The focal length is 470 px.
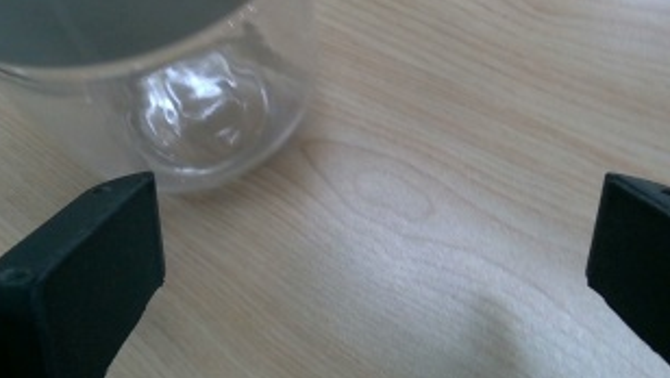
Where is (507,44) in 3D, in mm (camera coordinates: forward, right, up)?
(167, 62, 52)

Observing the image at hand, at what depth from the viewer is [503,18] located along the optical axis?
17.2cm

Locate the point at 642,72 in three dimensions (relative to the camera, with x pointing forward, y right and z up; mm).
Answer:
(161, 106, 40)

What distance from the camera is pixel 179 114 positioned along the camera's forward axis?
0.156m

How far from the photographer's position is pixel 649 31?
0.168m

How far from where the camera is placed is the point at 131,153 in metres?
0.150

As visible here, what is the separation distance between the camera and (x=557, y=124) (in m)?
0.153

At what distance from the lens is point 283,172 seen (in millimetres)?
148

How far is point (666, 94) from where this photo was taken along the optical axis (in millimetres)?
157

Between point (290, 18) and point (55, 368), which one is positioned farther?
point (290, 18)

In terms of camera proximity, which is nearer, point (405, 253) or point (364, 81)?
point (405, 253)

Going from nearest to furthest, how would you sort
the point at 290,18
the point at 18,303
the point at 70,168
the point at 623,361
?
1. the point at 18,303
2. the point at 623,361
3. the point at 70,168
4. the point at 290,18

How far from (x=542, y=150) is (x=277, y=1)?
4.34 inches

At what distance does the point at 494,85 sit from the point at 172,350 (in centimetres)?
12.9

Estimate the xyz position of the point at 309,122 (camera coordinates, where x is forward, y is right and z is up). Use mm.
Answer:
(156, -8, 22)

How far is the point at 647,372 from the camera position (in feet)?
0.398

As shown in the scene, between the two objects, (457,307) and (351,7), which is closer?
(457,307)

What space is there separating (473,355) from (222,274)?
2.78 inches

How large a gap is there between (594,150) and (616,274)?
0.077 meters

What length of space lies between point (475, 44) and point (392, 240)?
80 mm

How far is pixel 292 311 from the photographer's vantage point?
0.130 meters

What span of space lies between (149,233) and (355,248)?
6.7 cm

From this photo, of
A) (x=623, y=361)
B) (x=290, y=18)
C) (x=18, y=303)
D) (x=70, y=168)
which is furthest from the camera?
(x=290, y=18)
